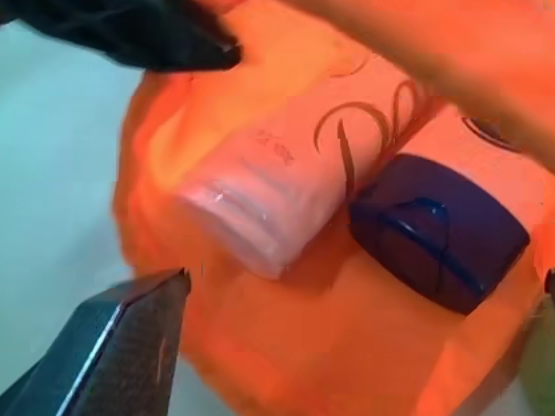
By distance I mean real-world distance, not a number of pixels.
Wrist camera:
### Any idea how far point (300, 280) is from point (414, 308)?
1.4 in

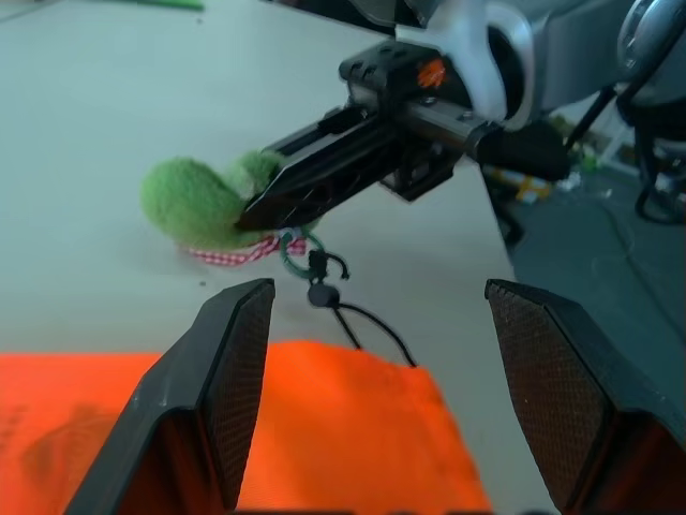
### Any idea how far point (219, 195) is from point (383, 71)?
3.0 in

